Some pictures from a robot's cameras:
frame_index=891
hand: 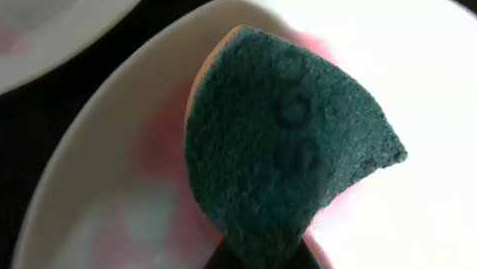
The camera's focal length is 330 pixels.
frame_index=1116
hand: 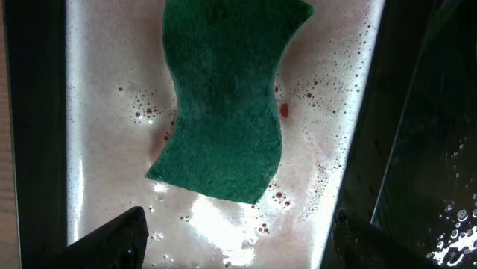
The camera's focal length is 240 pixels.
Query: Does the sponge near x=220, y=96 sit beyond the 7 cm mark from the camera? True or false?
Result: True.
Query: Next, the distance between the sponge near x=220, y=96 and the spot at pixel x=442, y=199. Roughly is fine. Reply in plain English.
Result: approx 19 cm
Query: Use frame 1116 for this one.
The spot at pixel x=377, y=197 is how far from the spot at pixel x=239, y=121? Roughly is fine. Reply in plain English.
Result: Estimated: 9 cm.
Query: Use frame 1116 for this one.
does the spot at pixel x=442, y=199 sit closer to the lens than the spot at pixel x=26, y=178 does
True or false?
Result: False.
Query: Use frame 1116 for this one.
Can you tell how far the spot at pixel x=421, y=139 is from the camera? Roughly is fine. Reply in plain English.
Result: 17 cm, roughly.
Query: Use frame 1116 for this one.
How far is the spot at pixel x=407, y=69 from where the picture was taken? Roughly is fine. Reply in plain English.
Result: The depth is 13 cm.
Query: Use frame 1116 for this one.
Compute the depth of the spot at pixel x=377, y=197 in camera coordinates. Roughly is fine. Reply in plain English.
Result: Looks like 14 cm.
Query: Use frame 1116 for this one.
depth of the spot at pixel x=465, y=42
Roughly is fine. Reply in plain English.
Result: Roughly 16 cm.
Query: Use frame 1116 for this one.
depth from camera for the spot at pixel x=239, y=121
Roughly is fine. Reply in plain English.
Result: Looks like 13 cm.
